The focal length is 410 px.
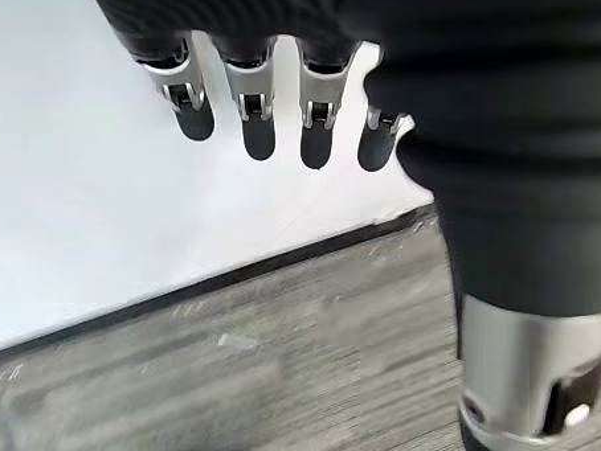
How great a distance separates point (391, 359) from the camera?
0.57 metres

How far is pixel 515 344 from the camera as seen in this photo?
0.209ft

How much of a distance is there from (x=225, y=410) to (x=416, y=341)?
28.7 cm

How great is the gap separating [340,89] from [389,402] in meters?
0.51

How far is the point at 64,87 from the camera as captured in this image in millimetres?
166

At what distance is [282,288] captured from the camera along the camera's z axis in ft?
1.93

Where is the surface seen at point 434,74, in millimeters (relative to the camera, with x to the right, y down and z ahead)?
(17, -20, 57)

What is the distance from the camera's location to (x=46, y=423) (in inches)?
19.81

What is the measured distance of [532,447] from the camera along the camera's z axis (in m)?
0.07

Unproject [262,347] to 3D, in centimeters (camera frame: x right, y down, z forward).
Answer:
(-5.4, 17.4, 56.1)

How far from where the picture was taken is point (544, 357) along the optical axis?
0.203 feet

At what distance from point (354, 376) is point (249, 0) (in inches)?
21.76

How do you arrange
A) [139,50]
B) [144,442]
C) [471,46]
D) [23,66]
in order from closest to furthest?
[471,46] → [139,50] → [23,66] → [144,442]

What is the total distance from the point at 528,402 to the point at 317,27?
0.263 feet

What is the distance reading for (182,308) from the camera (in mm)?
565

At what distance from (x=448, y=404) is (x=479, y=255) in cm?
58.7

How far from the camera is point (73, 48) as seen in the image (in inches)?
6.06

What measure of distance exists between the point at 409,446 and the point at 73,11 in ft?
1.96

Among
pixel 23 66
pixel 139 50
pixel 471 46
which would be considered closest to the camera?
pixel 471 46

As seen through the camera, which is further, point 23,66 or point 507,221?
point 23,66

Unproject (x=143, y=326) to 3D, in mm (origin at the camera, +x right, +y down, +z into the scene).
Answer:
(-221, 143, 556)

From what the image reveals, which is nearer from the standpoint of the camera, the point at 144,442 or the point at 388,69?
the point at 388,69
